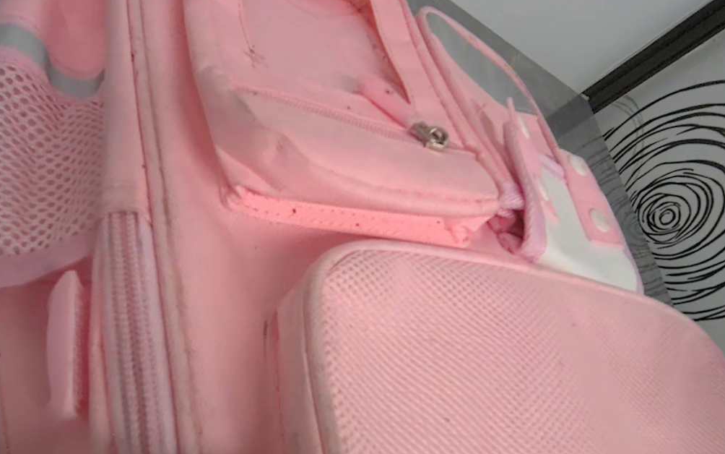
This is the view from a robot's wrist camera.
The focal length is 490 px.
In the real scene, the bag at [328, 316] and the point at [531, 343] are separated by 7.9cm, point to point.
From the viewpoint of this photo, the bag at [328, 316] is 11.6cm away.
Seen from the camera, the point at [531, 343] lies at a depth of 16.4cm.
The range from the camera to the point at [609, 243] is 26.4cm.
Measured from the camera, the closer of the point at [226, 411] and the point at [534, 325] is the point at [226, 411].
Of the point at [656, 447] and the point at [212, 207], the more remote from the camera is the point at [656, 447].
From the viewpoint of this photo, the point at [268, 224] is 14.4cm away.
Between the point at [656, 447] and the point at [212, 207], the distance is 16.8cm.
